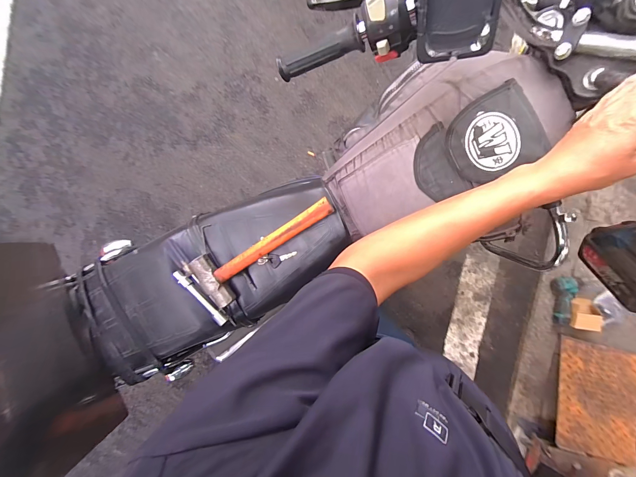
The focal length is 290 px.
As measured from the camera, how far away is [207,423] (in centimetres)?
15.9

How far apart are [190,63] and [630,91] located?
1.535 meters

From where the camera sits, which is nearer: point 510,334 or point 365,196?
point 365,196

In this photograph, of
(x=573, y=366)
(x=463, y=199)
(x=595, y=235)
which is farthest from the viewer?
(x=573, y=366)

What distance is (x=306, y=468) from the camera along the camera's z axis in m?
0.151

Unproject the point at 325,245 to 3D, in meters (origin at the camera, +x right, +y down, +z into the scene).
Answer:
(0.015, 0.014, 0.608)

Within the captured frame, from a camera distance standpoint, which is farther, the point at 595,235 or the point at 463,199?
the point at 595,235

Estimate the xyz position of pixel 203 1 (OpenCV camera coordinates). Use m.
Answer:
(-0.519, -1.078, 1.321)

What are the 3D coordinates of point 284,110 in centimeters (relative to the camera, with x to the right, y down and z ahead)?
(-15.3, -58.7, 132.9)

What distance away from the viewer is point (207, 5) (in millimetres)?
1318

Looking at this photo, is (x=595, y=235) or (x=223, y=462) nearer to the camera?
(x=223, y=462)

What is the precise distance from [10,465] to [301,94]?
1.439 meters

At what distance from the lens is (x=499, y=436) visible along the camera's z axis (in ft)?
1.023

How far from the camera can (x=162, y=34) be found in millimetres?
1349

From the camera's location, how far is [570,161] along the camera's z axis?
306mm

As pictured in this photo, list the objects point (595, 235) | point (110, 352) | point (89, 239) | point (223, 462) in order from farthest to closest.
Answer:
point (89, 239)
point (110, 352)
point (595, 235)
point (223, 462)

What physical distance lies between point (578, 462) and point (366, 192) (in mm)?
1406

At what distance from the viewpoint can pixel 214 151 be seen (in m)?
1.342

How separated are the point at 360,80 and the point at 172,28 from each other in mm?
908

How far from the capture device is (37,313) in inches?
24.22

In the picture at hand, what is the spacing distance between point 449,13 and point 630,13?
0.697 feet

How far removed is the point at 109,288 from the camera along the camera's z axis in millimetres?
639

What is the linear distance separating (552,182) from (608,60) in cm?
19.7
